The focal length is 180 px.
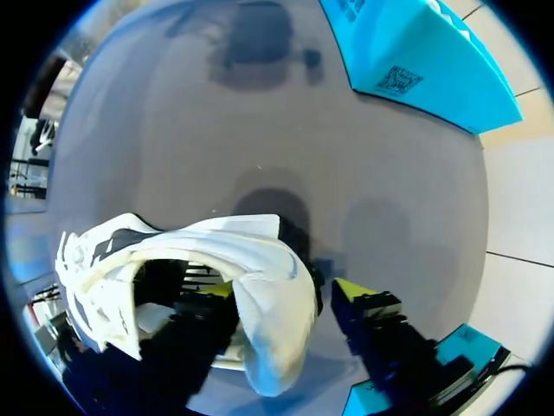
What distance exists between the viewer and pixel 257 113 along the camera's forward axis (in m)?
0.154

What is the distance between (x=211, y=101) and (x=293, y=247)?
166 millimetres

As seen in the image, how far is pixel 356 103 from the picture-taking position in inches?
6.43

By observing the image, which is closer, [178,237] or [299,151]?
[178,237]

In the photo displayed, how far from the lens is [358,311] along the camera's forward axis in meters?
0.069

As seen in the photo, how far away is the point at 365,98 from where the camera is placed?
0.164 meters

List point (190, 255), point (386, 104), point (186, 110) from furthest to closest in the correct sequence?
point (386, 104), point (186, 110), point (190, 255)

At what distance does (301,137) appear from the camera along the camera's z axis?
0.520ft

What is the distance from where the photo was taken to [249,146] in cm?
15.4

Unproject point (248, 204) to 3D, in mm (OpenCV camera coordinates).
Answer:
(-36, -7, 155)

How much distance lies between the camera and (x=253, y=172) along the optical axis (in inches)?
6.10

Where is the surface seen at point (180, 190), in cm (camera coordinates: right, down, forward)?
(-10.2, -2.1, 14.8)

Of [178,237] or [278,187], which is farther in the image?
[278,187]

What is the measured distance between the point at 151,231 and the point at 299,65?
9.17 inches

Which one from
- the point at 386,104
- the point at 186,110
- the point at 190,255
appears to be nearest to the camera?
the point at 190,255

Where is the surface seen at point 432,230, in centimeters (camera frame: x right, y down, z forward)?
(18.0, 2.2, 17.7)

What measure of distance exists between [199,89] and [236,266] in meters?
0.190

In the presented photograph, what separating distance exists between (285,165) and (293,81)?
97 mm

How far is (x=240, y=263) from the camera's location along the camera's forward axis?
67 millimetres

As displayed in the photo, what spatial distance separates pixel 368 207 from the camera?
0.546ft

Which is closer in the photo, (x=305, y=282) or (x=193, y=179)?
(x=305, y=282)

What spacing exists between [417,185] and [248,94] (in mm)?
211
